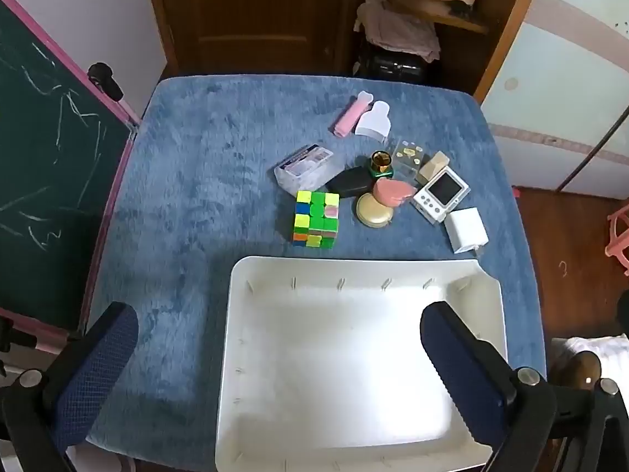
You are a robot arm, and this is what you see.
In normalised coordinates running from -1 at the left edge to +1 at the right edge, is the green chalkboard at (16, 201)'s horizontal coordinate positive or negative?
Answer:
negative
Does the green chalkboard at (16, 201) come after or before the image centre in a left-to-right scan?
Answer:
before
